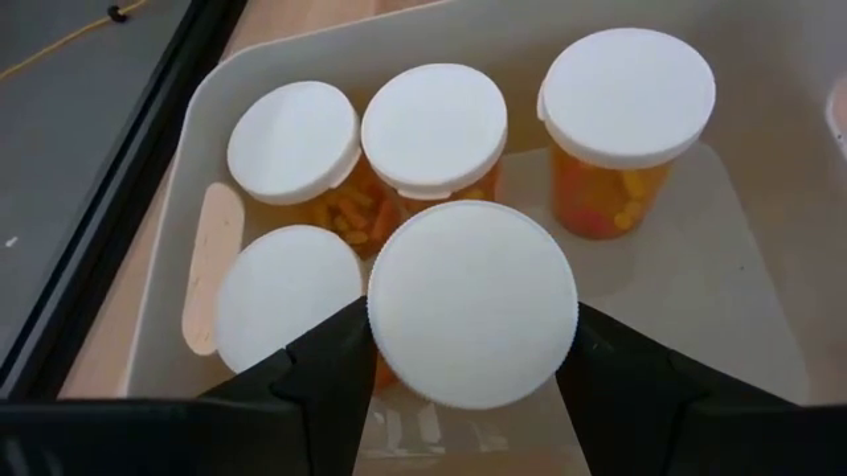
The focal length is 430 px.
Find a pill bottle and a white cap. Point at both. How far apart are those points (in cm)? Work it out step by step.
Pill bottle: pixel (433, 120), depth ≈ 13.4 cm
White cap: pixel (627, 87), depth ≈ 11.5 cm
Difference in the image plane ≈ 5.2 cm
Depth difference = 13.4 − 11.5 = 1.9 cm
Straight-line distance = √(difference in the image plane² + depth difference²) = √(5.2² + 1.9²) = 5.5 cm
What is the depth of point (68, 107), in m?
1.56
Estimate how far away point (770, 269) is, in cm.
15.1
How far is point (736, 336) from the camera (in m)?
0.14
